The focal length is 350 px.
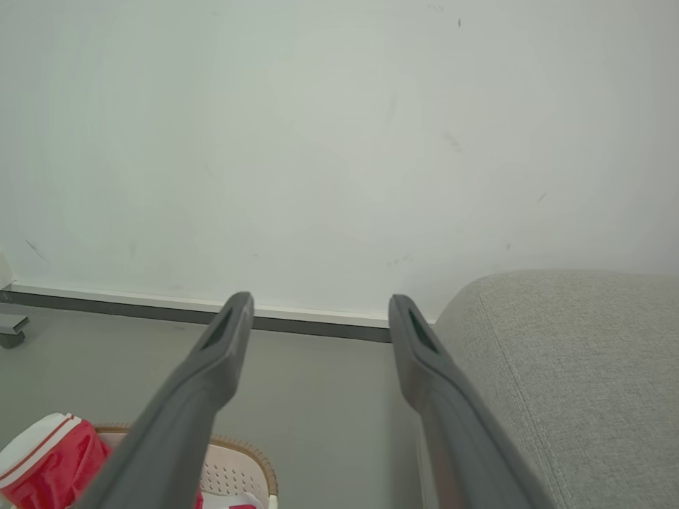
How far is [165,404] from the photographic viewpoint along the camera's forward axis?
0.07 m

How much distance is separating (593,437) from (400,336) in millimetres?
215

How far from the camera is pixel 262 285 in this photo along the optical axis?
2.422 feet

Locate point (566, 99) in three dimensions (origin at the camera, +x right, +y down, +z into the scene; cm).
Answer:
(32.7, -22.4, 52.2)

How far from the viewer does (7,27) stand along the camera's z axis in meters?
0.56

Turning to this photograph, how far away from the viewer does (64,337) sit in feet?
2.46

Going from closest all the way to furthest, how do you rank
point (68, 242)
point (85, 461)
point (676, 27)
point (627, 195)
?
point (85, 461) < point (676, 27) < point (627, 195) < point (68, 242)

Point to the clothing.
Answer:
(46, 459)

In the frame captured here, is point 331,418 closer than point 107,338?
Yes

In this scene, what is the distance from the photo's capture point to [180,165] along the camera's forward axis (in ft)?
2.09

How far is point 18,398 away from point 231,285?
0.46 meters

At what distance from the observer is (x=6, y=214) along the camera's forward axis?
72.9cm

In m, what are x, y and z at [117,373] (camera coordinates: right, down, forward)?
(-0.450, 0.241, 0.665)

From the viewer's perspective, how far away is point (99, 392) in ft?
2.04

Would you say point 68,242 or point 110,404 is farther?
point 68,242

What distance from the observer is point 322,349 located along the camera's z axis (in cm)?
74.6

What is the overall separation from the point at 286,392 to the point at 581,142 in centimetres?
64.3

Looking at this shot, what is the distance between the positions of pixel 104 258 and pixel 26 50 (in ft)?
1.32
